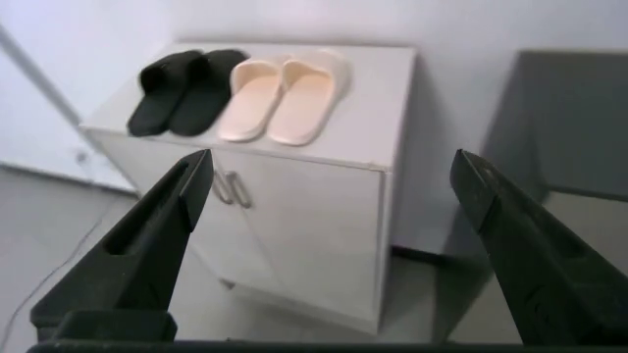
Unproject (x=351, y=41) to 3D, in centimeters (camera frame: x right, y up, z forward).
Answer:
(8.3, 27.6, 65.6)

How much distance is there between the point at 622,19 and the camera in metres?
0.509

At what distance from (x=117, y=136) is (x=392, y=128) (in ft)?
1.708

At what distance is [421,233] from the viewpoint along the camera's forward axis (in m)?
1.097

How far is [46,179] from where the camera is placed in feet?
4.903

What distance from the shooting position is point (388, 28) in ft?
2.008

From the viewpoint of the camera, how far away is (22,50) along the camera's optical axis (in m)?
1.015

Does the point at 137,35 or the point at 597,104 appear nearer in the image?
the point at 597,104

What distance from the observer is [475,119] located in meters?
0.709

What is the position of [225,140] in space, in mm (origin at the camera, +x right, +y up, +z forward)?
(-143, 58, 532)

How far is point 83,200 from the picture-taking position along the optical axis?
4.633ft

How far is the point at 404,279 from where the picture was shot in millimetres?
1109

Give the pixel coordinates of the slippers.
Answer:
[277, 81]

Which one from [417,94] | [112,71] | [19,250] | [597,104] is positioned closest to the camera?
[597,104]

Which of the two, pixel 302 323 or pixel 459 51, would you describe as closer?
pixel 459 51

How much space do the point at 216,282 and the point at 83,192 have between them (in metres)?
0.790

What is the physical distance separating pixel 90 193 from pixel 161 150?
1090 mm

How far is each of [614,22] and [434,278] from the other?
84.2cm
